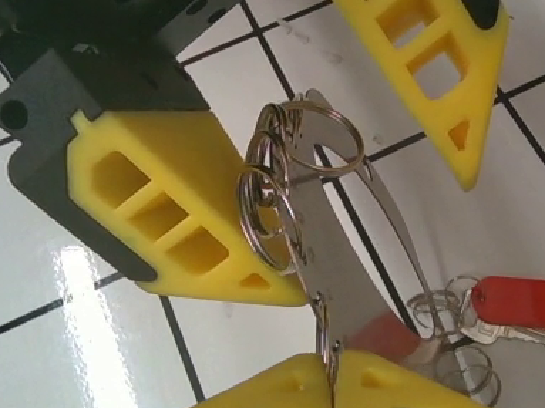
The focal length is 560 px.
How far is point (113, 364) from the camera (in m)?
0.261
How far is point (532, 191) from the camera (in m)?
0.278
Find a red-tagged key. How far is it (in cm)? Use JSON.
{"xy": [525, 302], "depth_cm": 25.4}
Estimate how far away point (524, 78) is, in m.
0.301
